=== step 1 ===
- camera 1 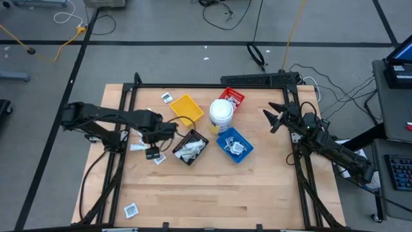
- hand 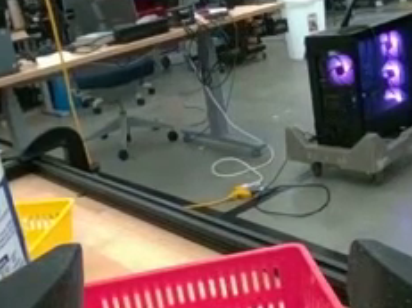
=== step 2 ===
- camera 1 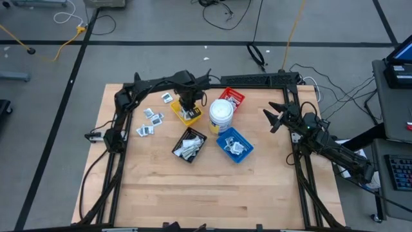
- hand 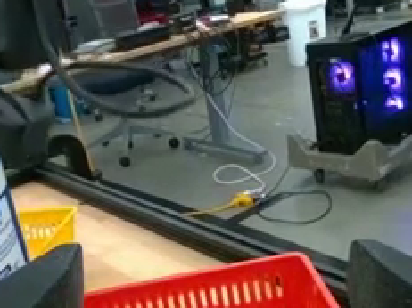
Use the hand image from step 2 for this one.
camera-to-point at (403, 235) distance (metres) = 1.98
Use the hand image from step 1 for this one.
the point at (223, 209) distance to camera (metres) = 2.33
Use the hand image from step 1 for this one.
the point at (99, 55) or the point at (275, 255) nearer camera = point at (275, 255)
